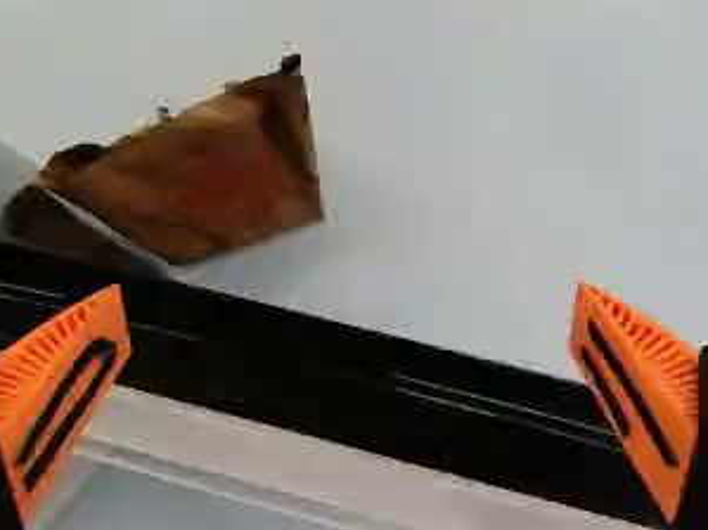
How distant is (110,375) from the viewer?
0.595 ft

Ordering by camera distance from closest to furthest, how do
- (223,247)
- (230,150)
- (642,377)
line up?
(642,377) < (230,150) < (223,247)

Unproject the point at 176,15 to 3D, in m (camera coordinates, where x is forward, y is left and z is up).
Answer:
(1.131, 0.377, 0.528)

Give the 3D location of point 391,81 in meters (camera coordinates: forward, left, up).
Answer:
(1.105, -0.077, 0.370)

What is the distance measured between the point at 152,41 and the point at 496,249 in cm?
80.9

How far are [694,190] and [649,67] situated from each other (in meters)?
0.265

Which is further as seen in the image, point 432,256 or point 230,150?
point 432,256

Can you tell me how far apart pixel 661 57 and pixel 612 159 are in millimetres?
260

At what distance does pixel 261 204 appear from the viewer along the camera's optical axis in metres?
0.953

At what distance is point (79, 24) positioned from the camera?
3.701 ft

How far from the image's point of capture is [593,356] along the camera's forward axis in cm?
17.4

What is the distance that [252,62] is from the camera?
111.5 cm

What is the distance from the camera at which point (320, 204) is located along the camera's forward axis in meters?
1.010

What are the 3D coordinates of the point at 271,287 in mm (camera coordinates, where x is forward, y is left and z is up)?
(1033, 148, -37)

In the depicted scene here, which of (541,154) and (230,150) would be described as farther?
(541,154)

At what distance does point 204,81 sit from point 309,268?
17.43 inches

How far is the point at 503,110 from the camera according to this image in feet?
3.587

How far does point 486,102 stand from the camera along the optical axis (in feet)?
3.596

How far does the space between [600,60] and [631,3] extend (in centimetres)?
16.1

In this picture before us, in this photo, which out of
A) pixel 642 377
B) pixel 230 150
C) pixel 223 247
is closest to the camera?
pixel 642 377

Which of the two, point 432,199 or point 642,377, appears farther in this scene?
point 432,199

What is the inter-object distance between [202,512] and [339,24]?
0.922m

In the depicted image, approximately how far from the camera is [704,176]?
1072 mm
